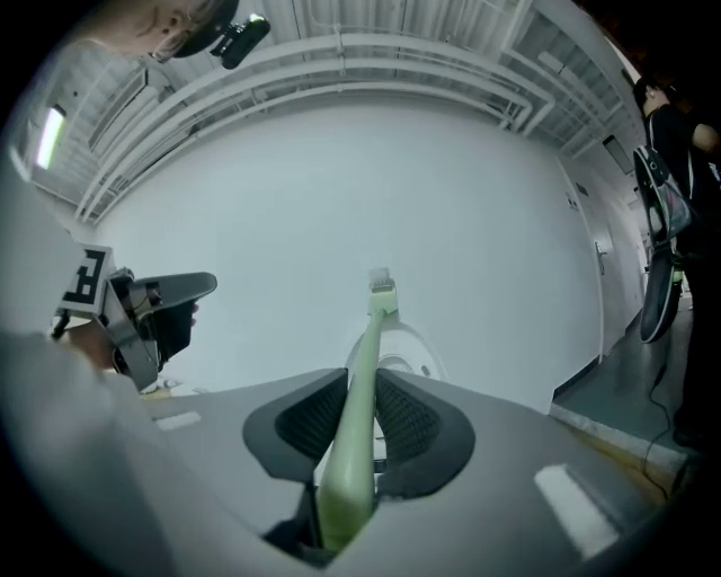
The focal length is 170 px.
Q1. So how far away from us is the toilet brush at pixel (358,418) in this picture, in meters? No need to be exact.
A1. About 0.08m

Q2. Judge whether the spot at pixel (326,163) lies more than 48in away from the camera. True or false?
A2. False

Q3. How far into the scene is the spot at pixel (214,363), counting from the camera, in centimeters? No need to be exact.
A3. About 63cm

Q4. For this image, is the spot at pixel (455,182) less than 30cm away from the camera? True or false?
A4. False

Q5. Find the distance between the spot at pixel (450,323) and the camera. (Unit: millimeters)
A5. About 665mm

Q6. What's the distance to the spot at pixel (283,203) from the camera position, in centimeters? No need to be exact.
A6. About 74cm

